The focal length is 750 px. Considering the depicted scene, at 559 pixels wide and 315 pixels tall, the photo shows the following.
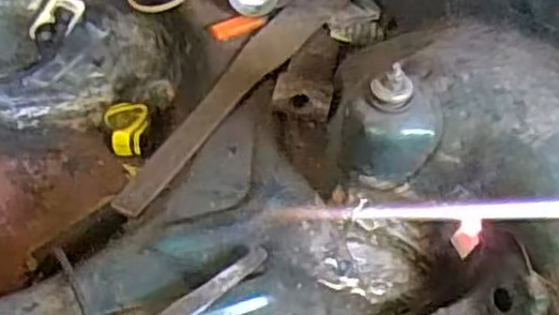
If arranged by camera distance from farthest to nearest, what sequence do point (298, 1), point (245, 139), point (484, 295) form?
point (298, 1), point (245, 139), point (484, 295)

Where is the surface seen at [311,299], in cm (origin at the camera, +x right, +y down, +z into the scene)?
(2.8, 12.5, 66.6)

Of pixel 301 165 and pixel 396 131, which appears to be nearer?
pixel 396 131

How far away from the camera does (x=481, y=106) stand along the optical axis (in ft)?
2.05

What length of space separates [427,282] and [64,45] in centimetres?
62.9

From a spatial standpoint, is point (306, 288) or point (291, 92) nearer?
point (306, 288)

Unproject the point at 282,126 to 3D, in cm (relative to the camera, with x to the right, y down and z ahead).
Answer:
(0.3, -3.2, 80.1)

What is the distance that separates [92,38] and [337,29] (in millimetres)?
373

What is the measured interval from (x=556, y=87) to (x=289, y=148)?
27.6 centimetres

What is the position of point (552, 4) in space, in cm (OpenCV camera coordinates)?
(23.9, -13.4, 66.9)

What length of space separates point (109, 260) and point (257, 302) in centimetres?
13.5

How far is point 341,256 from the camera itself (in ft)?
2.28

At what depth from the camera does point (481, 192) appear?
62.5cm

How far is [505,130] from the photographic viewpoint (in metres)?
0.60

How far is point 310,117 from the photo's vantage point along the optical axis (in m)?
0.81

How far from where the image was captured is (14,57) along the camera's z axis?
103.3 centimetres

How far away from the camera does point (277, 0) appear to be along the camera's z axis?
93.1cm

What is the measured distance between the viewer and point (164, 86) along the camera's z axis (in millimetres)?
1026

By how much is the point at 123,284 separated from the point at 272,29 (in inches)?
14.98

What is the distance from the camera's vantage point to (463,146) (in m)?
0.62

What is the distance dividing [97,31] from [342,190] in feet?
1.76

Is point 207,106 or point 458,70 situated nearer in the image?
point 458,70

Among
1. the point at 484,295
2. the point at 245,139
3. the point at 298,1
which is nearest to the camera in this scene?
the point at 484,295
